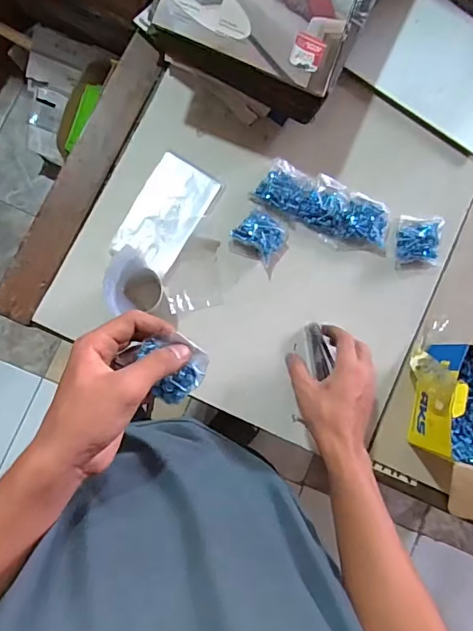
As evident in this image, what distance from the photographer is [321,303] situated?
651mm

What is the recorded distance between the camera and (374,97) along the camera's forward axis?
667 millimetres

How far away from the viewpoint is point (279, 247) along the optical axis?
0.621m

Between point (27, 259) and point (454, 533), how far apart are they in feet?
4.923

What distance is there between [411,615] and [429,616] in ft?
0.045

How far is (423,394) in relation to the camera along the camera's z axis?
623 millimetres

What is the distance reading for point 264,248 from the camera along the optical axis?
611 mm

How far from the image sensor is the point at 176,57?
60.1 centimetres

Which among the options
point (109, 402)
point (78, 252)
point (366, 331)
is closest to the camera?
point (109, 402)

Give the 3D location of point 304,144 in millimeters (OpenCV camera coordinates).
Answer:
(95, -238, 642)

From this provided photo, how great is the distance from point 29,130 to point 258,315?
0.956 metres

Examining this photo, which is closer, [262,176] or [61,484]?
[61,484]

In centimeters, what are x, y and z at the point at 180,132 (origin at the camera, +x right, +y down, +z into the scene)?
(-7.5, -24.7, 62.4)

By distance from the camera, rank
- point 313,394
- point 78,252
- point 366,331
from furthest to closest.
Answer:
point 366,331
point 78,252
point 313,394

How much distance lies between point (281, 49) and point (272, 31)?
0.075ft

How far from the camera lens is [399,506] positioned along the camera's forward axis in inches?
56.24

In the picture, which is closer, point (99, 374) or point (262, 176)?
point (99, 374)

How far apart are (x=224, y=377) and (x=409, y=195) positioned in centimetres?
38.3

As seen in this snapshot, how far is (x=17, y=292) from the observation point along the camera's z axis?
580 mm

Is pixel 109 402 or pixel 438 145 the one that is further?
pixel 438 145

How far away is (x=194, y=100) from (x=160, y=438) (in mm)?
448

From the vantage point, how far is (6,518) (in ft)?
0.993

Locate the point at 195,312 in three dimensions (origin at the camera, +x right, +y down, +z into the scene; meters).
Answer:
(-0.055, -0.004, 0.612)
